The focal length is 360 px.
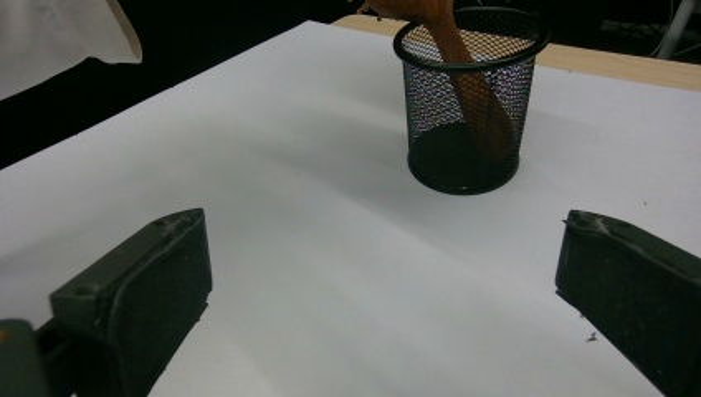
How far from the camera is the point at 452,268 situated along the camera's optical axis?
0.213 metres

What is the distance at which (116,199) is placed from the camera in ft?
1.034

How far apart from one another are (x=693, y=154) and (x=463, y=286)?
0.193 metres

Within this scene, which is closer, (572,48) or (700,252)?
(700,252)

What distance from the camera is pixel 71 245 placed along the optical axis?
28.2 cm

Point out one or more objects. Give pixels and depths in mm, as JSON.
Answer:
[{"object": "cup", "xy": [467, 106], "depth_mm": 209}, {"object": "handle", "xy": [470, 81], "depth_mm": 196}]

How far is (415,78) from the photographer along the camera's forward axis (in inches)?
8.30

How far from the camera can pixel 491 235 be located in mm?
225

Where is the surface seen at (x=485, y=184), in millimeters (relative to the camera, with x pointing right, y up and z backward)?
(94, 9, -250)

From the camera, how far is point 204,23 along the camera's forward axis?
30.30 inches

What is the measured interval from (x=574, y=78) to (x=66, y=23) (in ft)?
1.307

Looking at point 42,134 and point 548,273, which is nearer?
point 548,273

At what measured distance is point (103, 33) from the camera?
0.215 metres

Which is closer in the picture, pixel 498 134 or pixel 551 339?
pixel 551 339

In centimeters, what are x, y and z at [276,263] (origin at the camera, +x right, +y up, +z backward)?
(-4.8, -4.3, -23.7)

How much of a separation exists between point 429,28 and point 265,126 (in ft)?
0.628

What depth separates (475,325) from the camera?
18.7cm

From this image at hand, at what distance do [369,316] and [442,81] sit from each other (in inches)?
5.38
